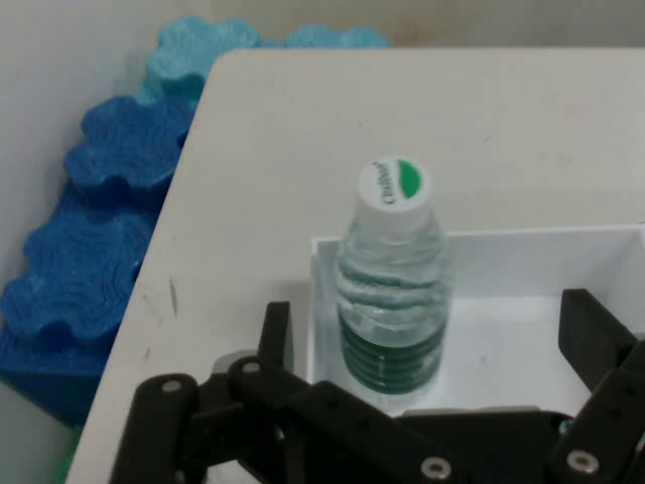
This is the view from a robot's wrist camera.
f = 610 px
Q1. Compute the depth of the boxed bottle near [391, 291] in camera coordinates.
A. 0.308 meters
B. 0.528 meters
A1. A

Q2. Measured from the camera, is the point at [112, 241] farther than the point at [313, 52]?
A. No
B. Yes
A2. A

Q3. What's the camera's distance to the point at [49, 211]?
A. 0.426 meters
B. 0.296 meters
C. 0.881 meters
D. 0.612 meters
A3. D

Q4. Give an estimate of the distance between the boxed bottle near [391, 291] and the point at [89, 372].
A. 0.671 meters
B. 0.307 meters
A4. B

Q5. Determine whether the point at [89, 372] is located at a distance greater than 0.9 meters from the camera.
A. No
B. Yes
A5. A

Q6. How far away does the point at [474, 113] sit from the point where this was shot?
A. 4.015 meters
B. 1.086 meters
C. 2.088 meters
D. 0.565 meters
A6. D

